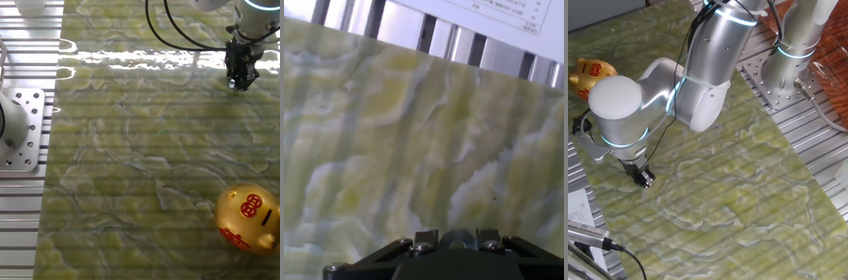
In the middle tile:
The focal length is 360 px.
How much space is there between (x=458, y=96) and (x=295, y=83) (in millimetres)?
119

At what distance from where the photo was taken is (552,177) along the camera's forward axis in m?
0.267

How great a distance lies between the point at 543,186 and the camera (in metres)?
0.267

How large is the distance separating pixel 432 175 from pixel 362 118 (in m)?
0.066

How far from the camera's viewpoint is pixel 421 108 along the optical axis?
0.273 m

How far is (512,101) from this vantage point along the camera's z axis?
10.57 inches

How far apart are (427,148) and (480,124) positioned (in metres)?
0.043

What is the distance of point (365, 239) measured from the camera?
27.5cm

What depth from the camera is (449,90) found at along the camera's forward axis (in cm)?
27.2

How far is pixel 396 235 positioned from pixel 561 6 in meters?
0.211

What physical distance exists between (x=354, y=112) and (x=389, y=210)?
77 mm

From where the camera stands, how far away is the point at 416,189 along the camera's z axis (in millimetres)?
273

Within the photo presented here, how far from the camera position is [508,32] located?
26.9cm

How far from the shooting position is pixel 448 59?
0.273 m

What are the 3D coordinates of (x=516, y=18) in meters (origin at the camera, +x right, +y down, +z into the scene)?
(0.070, -0.092, 0.269)

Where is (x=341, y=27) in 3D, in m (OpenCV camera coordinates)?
(-0.060, -0.083, 0.278)

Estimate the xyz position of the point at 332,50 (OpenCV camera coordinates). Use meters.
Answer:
(-0.067, -0.066, 0.277)
